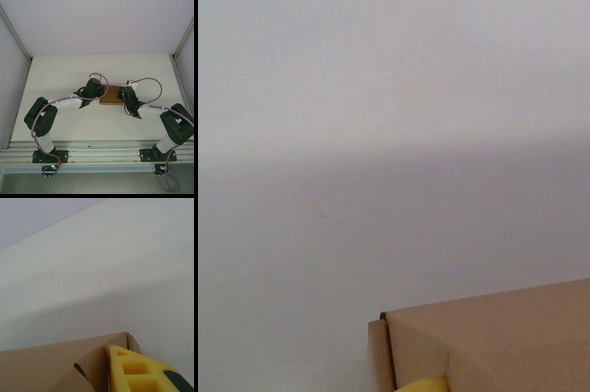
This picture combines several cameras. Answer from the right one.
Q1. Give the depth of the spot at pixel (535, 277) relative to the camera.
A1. 211 mm

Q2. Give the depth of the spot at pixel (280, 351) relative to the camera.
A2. 179 mm

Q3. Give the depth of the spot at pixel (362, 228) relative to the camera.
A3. 205 mm

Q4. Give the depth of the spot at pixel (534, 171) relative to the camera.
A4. 235 mm

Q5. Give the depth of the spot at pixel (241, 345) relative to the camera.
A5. 177 mm

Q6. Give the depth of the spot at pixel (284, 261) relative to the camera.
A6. 194 mm

